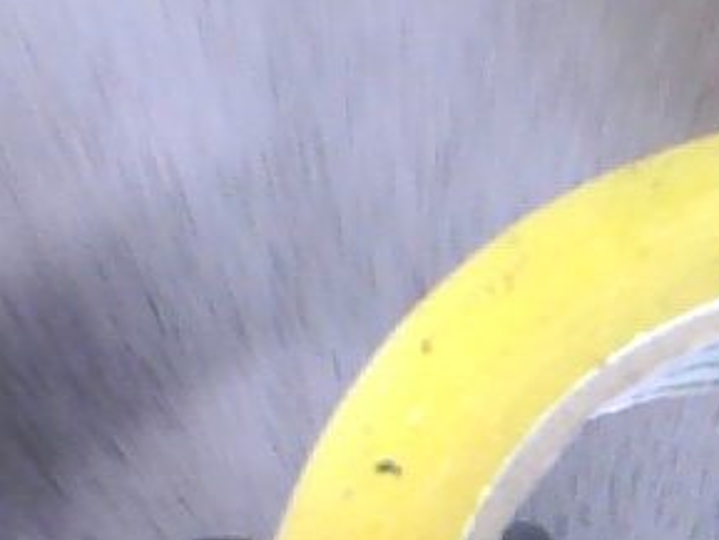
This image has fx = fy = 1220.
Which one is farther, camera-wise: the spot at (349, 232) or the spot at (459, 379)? The spot at (349, 232)
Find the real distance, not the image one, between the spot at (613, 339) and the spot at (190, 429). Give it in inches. About 7.2 inches
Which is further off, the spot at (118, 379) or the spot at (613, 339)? The spot at (118, 379)
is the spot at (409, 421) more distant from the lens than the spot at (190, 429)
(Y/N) N
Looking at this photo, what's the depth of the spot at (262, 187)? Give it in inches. About 11.4 inches
